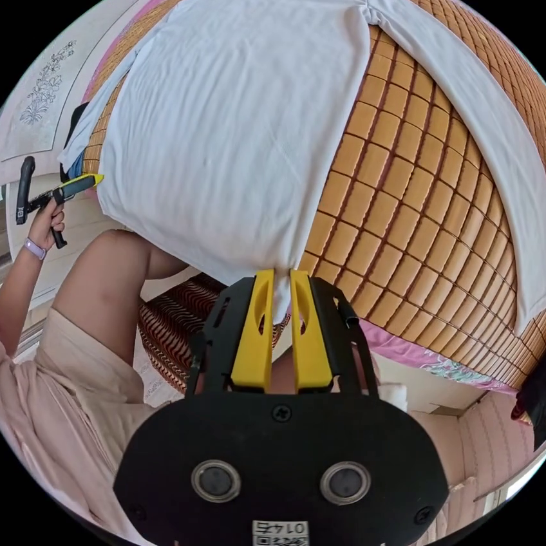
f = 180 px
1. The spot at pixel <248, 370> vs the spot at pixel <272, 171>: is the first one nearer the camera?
Yes.
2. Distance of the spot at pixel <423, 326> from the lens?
Roughly 162 millimetres from the viewpoint.
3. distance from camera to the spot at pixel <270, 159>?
I'd say 167 millimetres.
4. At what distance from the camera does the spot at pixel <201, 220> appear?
The spot at pixel <201, 220> sits about 218 millimetres away.
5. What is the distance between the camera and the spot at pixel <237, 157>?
177 millimetres, roughly.
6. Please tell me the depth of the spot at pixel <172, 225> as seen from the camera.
Looks like 239 millimetres.
